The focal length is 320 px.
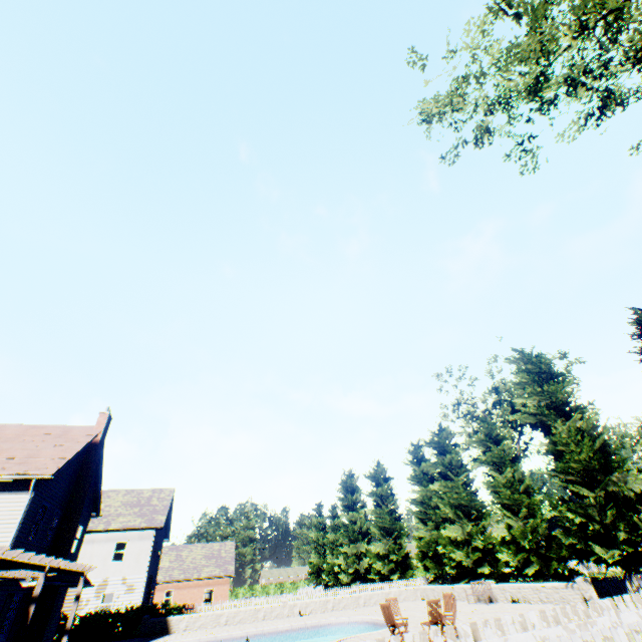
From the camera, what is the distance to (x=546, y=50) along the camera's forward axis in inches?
368

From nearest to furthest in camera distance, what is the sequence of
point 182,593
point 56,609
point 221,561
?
point 56,609 → point 182,593 → point 221,561

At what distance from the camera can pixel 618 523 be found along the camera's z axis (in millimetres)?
15914

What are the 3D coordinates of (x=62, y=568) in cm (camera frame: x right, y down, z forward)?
(-917, 878, 1140)

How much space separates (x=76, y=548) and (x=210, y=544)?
35486mm

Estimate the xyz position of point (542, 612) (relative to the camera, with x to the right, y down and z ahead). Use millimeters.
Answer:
(3281, 4323, 4762)

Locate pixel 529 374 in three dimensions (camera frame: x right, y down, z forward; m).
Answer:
(14.03, 3.62, 21.64)

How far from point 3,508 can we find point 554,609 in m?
20.7

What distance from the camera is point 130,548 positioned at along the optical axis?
94.1 feet

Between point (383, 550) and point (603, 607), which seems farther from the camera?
point (383, 550)

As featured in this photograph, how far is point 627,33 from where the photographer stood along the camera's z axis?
1310 cm

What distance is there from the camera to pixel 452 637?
4.26 metres

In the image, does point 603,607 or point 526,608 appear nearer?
point 603,607

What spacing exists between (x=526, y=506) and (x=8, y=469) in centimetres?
2950

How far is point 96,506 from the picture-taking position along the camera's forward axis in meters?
23.1

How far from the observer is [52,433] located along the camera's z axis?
2000 cm

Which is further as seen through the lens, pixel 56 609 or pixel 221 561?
pixel 221 561

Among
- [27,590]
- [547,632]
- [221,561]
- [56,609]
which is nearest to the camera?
[547,632]

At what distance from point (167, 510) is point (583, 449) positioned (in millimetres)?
35623

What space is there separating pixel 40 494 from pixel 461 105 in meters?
25.5

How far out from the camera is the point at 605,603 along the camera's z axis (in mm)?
5020

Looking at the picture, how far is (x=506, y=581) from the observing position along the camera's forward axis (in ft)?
75.5

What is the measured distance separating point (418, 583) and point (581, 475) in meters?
16.1
